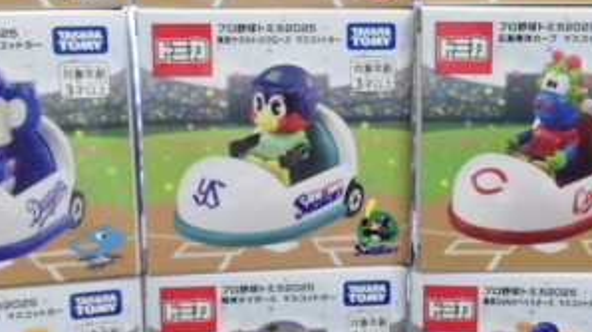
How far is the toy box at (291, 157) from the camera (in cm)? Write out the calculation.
Edges: (141, 141), (412, 141)
True size ~ 8.9 cm
Size in the image = 412 - 141 = 271 px
Focal length ~ 810 px
Distance from the camera = focal length * true size / size in the image = 810 * 8.9 / 271 = 26.6 cm
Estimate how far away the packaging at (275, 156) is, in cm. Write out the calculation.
Edges: (141, 141), (413, 141)
True size ~ 8.9 cm
Size in the image = 413 - 141 = 272 px
Distance from the camera = focal length * true size / size in the image = 810 * 8.9 / 272 = 26.5 cm
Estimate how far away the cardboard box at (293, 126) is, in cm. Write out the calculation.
Edges: (141, 141), (413, 141)
True size ~ 8.9 cm
Size in the image = 413 - 141 = 272 px
Distance from the camera = focal length * true size / size in the image = 810 * 8.9 / 272 = 26.5 cm
